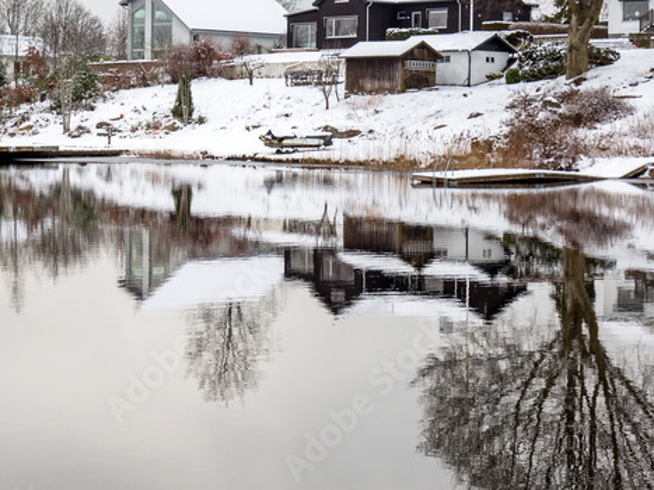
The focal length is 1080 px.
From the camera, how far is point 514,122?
42.7 meters

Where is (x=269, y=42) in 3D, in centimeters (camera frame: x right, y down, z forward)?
(-385, -1359, 7198)

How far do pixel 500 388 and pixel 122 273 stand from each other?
800 cm

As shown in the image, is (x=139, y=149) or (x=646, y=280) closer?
(x=646, y=280)

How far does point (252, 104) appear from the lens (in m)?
54.3

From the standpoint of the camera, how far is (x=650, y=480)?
313 inches

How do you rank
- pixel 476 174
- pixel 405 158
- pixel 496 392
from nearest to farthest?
pixel 496 392
pixel 476 174
pixel 405 158

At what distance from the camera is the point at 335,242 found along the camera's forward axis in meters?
20.0

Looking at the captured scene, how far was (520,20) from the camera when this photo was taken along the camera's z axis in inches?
2720

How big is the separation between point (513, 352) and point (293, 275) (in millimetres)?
5675

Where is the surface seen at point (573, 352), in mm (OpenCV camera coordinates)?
(2515, 1085, 11431)

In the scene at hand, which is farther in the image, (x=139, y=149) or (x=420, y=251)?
(x=139, y=149)

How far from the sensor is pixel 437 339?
12.1 metres

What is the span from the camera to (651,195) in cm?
3018

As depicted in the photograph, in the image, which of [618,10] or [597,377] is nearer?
[597,377]

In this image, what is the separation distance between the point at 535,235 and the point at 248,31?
52328 millimetres

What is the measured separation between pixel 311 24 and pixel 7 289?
5600 centimetres

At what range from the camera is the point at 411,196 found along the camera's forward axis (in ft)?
95.6

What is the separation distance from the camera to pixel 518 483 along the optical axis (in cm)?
791

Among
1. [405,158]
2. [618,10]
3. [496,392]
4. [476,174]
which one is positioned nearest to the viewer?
[496,392]

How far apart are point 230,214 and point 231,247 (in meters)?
5.29

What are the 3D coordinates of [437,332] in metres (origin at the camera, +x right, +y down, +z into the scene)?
(1.24, 0.98, 12.47)

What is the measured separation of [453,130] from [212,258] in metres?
27.4
